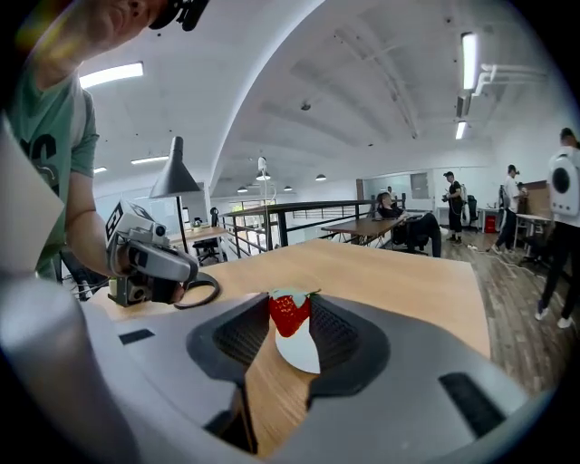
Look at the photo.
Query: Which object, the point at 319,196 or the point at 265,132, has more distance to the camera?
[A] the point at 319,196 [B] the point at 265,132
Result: A
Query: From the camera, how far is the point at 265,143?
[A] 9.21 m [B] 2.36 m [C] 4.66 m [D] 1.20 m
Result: C
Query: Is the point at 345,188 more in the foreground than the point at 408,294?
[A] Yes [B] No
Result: B
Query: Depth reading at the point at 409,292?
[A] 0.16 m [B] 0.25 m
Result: B
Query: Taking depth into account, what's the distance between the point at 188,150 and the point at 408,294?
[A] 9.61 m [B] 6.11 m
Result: B
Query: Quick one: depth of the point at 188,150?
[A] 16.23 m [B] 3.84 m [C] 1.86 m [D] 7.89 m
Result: B
